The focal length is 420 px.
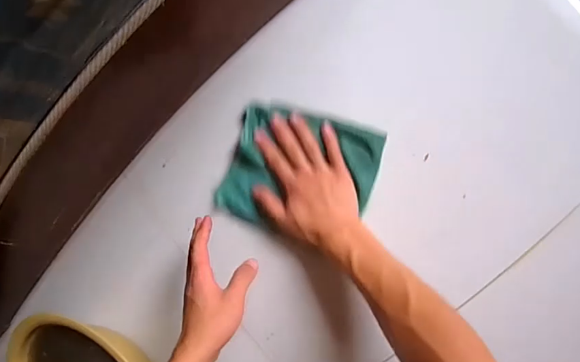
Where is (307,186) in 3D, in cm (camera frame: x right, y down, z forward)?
(2.1, 0.7, 51.7)

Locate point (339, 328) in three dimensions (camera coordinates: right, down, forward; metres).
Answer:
(0.067, 0.198, 0.535)

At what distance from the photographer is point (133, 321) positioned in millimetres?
582

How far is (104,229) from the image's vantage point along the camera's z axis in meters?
0.610

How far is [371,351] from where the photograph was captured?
1.713 ft

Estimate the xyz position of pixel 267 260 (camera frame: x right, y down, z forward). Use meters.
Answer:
(-0.031, 0.109, 0.563)

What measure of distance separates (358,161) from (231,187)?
17.4 cm

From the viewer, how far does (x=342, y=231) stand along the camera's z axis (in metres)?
0.475

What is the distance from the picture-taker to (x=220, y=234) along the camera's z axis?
1.895 feet

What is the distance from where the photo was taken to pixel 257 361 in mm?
570

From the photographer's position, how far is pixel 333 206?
0.496 m

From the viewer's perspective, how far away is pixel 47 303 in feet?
2.106

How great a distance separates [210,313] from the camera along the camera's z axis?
39.7 cm
